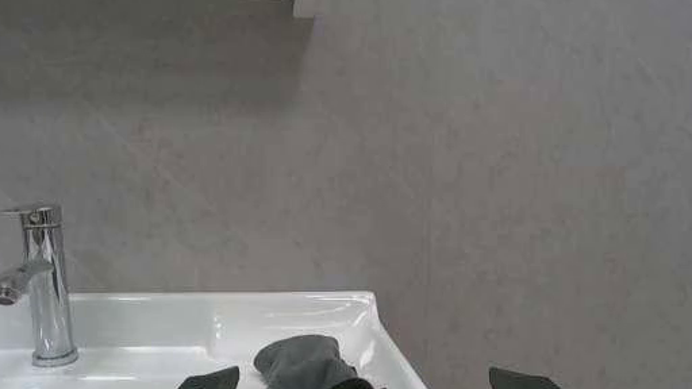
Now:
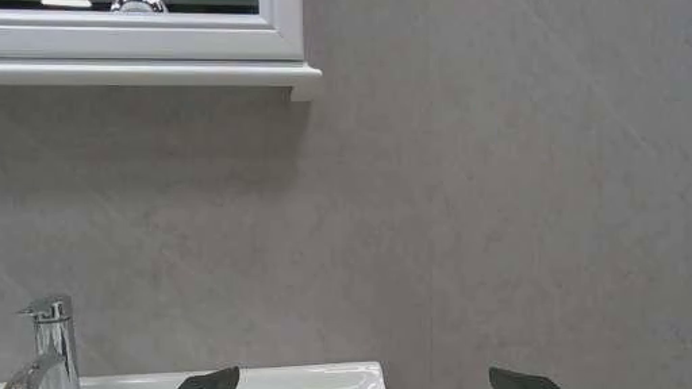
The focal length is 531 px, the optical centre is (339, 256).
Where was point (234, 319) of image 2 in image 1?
[227, 241]
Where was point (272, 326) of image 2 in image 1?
[266, 250]
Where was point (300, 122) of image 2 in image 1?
[302, 39]
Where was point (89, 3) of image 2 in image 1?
out of view
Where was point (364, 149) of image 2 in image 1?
[367, 71]
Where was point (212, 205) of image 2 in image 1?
[209, 122]
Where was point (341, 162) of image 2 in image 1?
[343, 84]
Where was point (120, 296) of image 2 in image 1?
[112, 212]
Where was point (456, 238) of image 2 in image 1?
[458, 169]
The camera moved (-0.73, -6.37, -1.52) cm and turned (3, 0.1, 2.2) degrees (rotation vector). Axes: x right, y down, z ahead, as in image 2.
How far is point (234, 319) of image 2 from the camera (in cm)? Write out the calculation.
Same point in image 1: (227, 241)
Lens distortion: small
Corrected for the turn = (227, 241) rotated by (-3, -0.1, -2.2) degrees = (226, 273)
Parallax in y = 273 − 319 = -46 px
Pixels from centre = 273 − 256 = 17 px
Depth = (focal length × move down − pixels from centre × move ahead) / parallax = (531 × (-6.37) − 17 × (-1.52)) / (-46) = (-3382.47 − (-25.84)) / (-46) = -3356.63 / (-46) = 73.0 cm
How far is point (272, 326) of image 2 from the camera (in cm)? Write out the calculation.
Same point in image 1: (266, 250)
Lens distortion: small
Corrected for the turn = (266, 250) rotated by (-3, -0.1, -2.2) degrees = (265, 281)
Parallax in y = 281 − 326 = -45 px
Pixels from centre = 281 − 256 = 25 px
Depth = (focal length × move down − pixels from centre × move ahead) / parallax = (531 × (-6.37) − 25 × (-1.52)) / (-45) = (-3382.47 − (-38)) / (-45) = -3344.47 / (-45) = 74.3 cm
